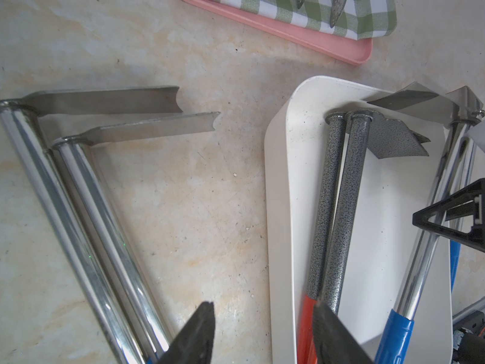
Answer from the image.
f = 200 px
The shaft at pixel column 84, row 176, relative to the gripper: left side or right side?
Left, as far as I can tell.
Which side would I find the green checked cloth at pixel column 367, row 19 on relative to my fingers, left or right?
Pretty sure it's right.
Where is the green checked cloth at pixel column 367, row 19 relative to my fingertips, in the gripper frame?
It's 17.1 centimeters right, 16.3 centimeters up and 32.4 centimeters forward.
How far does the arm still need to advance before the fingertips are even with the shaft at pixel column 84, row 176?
About 9.7 centimeters, forward only.
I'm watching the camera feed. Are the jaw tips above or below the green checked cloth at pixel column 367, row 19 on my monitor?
In the image, the jaw tips are below the green checked cloth at pixel column 367, row 19.
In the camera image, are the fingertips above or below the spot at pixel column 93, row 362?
In the camera image, the fingertips are above the spot at pixel column 93, row 362.
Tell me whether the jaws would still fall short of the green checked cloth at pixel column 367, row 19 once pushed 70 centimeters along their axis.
nope
